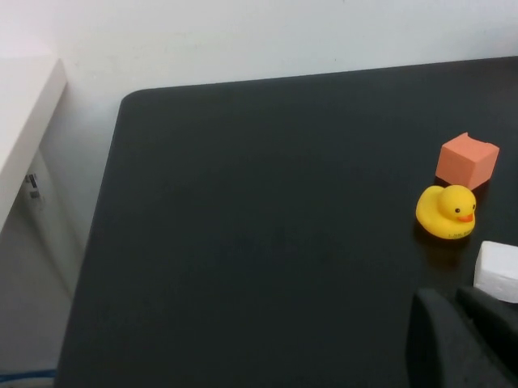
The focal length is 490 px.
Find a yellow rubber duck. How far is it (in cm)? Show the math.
Location: (445, 210)
Opposite edges: (416, 212), (473, 212)
Size in pixels = 473 - 416 = 57 px
Real size: about 4.8 cm
Depth = focal length * real size / size in pixels = 490 * 4.8 / 57 = 41.3 cm
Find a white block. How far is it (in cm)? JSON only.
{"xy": [497, 260], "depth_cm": 37.7}
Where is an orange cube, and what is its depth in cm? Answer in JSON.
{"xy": [466, 158], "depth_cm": 46.2}
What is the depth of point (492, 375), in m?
0.08
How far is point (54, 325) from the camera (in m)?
0.92
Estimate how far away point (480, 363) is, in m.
0.08
